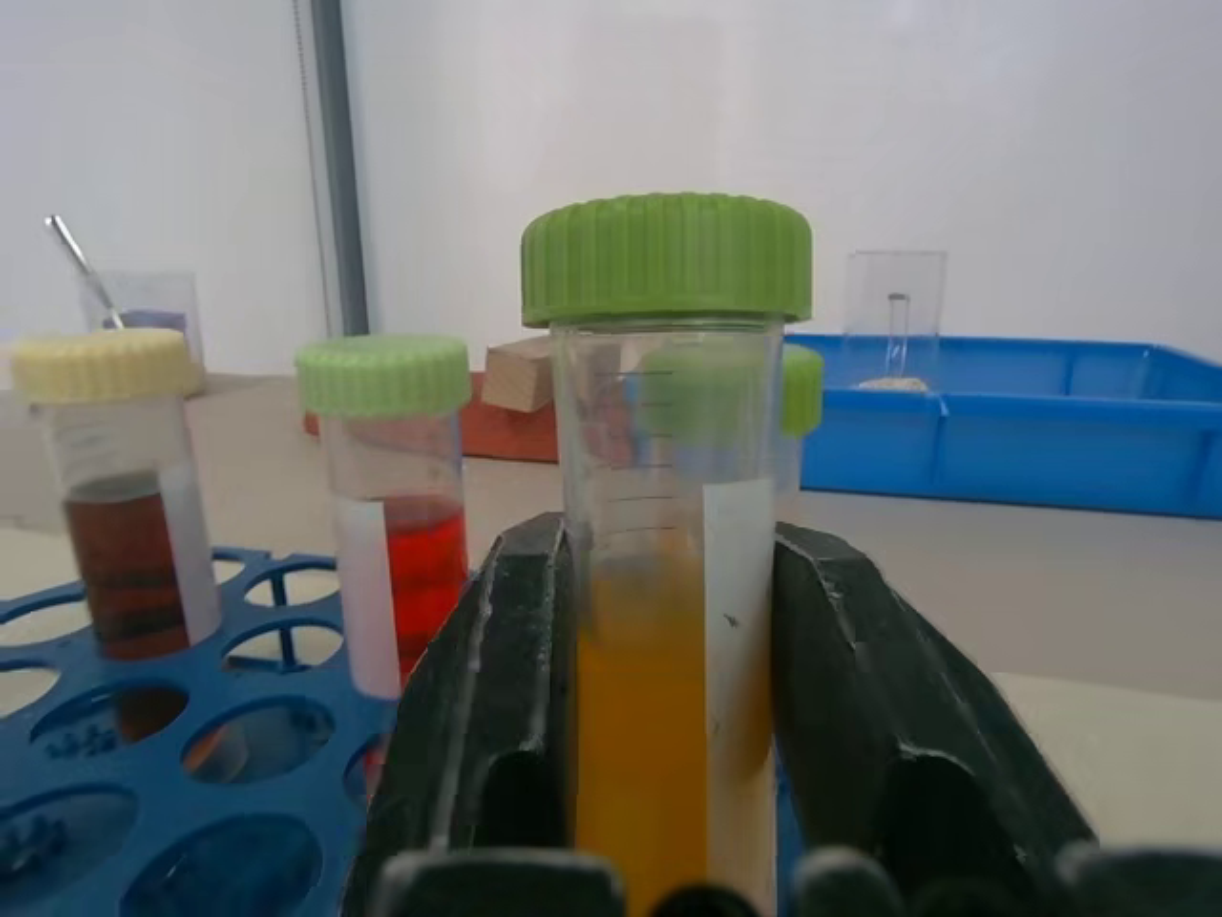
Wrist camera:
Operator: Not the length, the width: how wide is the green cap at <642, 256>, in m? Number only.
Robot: 0.011
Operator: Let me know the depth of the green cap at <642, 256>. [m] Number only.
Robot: 0.073
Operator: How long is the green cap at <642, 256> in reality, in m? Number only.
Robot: 0.031
